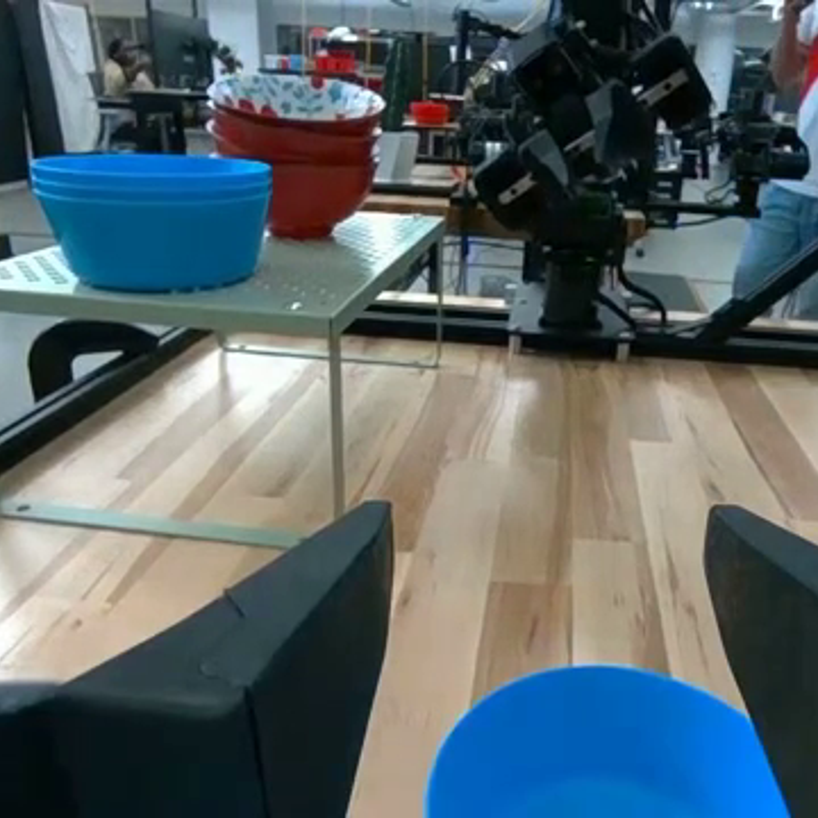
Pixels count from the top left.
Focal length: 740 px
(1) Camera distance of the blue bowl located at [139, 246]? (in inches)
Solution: I'd say 14.1 inches.
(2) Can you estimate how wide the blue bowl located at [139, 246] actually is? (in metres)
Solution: My estimate is 0.045 metres.
